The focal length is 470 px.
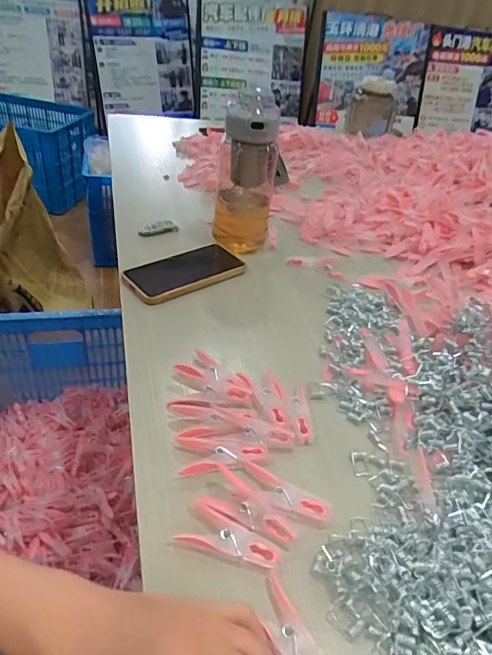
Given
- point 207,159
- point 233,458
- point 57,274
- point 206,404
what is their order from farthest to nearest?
point 57,274 > point 207,159 > point 206,404 > point 233,458

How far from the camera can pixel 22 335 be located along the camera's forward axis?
103.6cm

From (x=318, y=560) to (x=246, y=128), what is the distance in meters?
0.484

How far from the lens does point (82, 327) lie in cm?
107.8

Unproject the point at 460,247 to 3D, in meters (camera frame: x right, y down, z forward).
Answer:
(0.325, -0.122, 0.709)

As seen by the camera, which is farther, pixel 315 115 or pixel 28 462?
pixel 315 115

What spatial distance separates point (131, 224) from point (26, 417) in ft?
1.665

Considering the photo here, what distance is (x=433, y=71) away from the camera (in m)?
2.455

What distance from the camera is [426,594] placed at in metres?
0.321

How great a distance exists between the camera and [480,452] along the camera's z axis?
421 mm

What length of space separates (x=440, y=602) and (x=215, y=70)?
2.512 metres

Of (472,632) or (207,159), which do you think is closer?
(472,632)

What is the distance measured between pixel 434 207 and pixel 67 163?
6.343ft

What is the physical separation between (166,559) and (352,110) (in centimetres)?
119.6

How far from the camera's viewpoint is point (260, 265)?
2.186 feet

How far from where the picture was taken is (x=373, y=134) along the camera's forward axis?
118.2 cm

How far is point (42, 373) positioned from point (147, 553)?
0.887 meters

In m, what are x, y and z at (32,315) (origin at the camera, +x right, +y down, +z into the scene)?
(-0.477, -0.026, 1.042)

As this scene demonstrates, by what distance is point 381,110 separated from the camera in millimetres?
1237

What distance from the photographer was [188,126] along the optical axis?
46.72 inches

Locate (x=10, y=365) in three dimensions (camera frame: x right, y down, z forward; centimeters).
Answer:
(-54.3, 8.8, 107.8)

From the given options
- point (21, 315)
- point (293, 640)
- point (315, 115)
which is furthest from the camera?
point (315, 115)

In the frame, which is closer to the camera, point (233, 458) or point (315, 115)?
point (233, 458)
